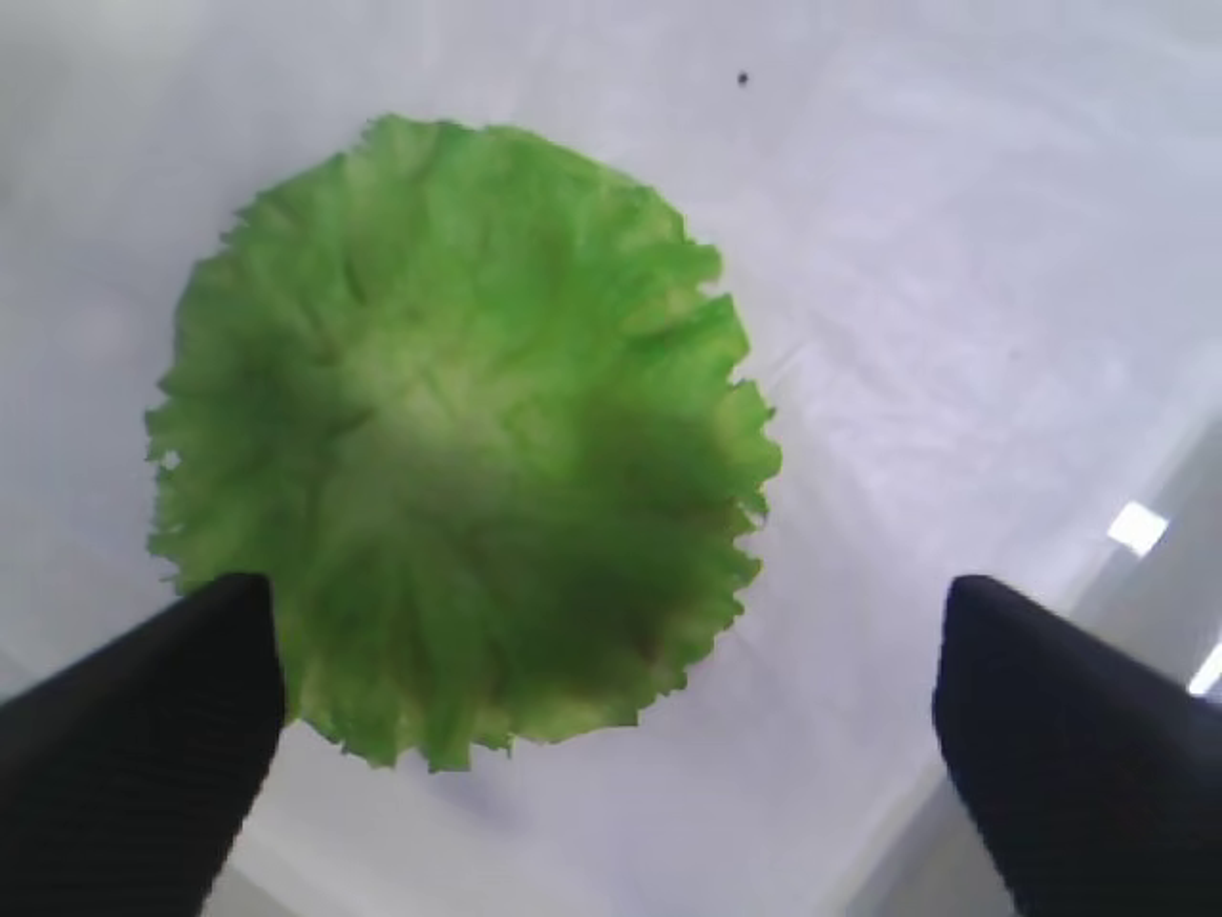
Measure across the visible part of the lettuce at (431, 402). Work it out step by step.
True size ≈ 12.6 cm
Edges: (256, 197), (676, 689)
Apparent size = √((676 - 256)² + (689 - 197)²) = 647 px
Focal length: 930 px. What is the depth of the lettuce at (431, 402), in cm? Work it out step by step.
Depth = focal length × true size / apparent size = 930 × 12.6 / 647 = 18.1 cm
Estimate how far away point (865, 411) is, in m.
0.183
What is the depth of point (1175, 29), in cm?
17.4
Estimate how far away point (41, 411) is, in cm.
20.1
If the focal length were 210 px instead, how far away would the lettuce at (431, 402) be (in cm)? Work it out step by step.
Depth = focal length × true size / apparent size = 210 × 12.6 / 647 = 4.1 cm
